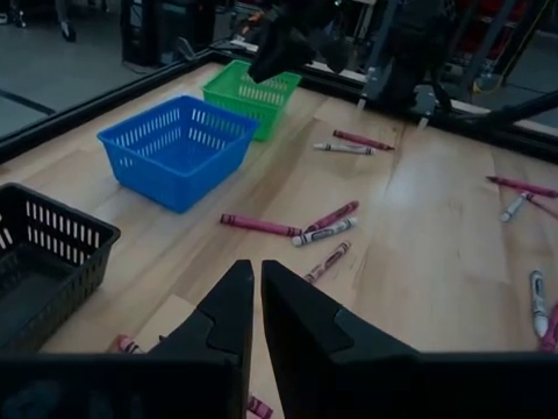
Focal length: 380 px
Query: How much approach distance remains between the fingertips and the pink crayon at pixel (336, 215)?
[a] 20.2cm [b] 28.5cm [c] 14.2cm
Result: b
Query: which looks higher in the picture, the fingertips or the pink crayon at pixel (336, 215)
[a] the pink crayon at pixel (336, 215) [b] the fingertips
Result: a
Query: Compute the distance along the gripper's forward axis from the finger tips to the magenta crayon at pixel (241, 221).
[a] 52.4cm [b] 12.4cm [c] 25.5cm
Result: c
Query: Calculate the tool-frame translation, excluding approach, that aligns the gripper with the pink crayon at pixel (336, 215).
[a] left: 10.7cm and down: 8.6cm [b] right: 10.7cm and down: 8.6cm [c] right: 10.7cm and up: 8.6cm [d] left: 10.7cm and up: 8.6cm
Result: b
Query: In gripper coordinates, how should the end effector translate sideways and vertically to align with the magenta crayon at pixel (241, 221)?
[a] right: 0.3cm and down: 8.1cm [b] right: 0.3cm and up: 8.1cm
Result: a
